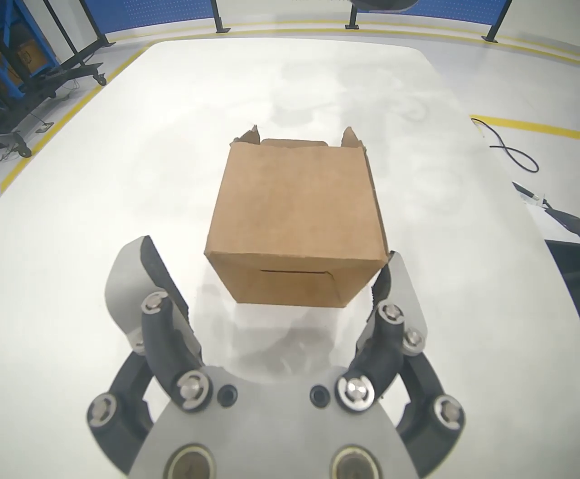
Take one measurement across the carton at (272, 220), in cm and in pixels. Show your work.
Physical size: about 8.6 cm
Edge pixels: (211, 223), (381, 216)
Apparent size = sqrt((381 - 211)^2 + (223 - 216)^2) = 170 px
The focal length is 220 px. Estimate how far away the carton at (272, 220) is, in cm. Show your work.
Depth = focal length * physical size / apparent size = 220 * 8.6 / 170 = 11.1 cm
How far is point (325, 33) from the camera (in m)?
2.12
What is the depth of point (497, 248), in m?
0.18
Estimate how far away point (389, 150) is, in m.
0.26
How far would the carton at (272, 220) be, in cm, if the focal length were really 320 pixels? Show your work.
Depth = focal length * physical size / apparent size = 320 * 8.6 / 170 = 16.2 cm
